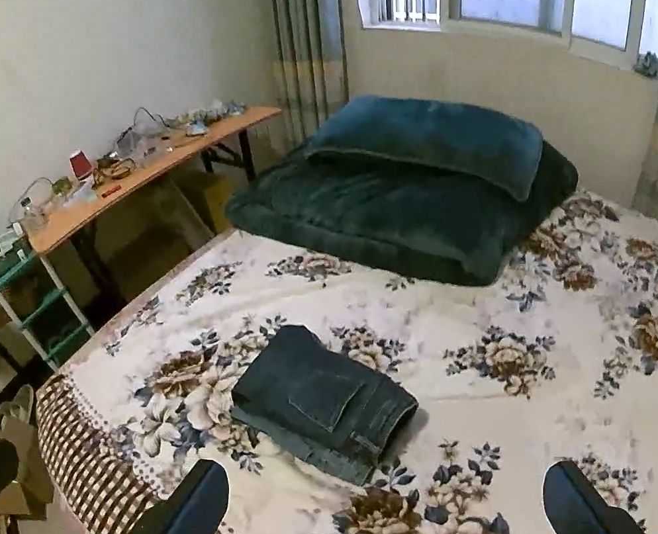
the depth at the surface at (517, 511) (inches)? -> around 21.8 in
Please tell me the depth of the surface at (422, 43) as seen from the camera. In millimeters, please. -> around 1683 mm
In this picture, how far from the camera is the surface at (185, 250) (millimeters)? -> around 1940 mm
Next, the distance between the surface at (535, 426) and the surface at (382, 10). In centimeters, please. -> around 208.8 cm
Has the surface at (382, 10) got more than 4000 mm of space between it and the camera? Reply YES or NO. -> NO
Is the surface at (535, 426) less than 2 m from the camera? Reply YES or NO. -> YES
